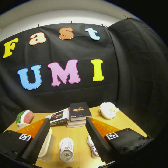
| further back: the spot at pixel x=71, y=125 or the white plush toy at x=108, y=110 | white plush toy at x=108, y=110 |
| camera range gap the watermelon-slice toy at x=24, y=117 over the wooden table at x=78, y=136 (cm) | 7.3 |
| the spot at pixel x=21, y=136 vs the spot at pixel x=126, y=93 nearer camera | spot at pixel x=21, y=136 |
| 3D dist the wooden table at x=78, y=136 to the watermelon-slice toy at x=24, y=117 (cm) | 53.3 |
